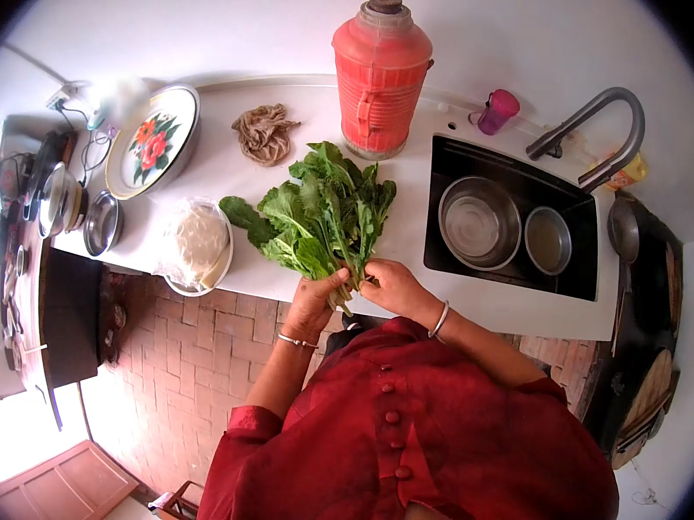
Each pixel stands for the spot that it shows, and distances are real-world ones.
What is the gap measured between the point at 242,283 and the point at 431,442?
505 millimetres

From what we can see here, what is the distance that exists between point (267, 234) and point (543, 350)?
1312 mm

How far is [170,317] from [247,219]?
1.17m

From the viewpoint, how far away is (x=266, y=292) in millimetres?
571

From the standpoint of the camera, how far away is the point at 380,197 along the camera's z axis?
54.1cm

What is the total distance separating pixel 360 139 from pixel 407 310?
0.37 metres

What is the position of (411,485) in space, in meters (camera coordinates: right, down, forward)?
(0.047, 0.157, 0.134)

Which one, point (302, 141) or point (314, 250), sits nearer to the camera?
point (314, 250)

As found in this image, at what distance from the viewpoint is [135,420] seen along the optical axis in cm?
122.3

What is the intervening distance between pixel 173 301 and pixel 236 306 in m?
0.45

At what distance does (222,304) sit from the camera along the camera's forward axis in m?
1.31

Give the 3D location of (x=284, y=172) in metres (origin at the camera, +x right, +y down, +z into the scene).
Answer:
(-0.146, -0.209, 0.596)

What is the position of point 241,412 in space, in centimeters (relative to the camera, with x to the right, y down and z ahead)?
(-15.3, 21.9, 31.8)

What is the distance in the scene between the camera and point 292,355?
1.221 feet

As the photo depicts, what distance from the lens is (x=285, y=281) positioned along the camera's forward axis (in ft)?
1.88

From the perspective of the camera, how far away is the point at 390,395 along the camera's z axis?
0.22 meters

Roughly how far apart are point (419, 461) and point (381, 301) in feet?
0.79

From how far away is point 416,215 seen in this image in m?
0.58

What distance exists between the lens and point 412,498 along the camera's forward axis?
12.1 cm
